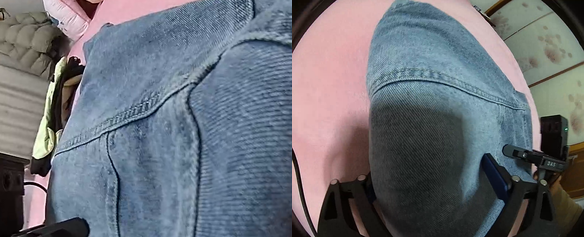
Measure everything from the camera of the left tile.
| nearest to cam (the spot at (41, 167)|the spot at (27, 111)) | The spot at (41, 167). |
| depth difference (the spot at (14, 117) farther than the spot at (59, 96)) | 54.1 inches. |
| the spot at (76, 38) compared to the spot at (82, 44), nearer | The spot at (82, 44). |
| the spot at (104, 21) depth from viewpoint | 29.4 inches. |
| dist the spot at (104, 21) to the spot at (82, 44) | 16.0 inches. |
